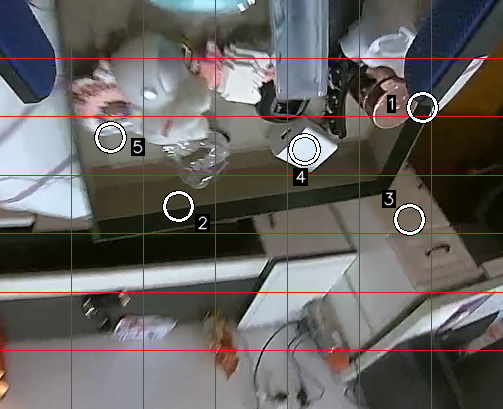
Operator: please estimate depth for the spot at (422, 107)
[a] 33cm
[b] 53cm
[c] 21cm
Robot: [a] 33cm
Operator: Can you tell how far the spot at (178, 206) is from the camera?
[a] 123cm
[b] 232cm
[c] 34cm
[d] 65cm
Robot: [c] 34cm
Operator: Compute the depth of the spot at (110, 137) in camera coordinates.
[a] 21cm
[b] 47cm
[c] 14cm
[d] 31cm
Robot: [d] 31cm
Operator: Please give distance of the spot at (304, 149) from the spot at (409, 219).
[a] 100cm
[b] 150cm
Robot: [a] 100cm
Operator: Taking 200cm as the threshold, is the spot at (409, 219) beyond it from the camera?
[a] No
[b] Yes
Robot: [a] No
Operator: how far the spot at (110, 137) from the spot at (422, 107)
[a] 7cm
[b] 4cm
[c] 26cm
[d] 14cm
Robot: [c] 26cm
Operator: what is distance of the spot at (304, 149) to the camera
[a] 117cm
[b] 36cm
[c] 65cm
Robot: [b] 36cm
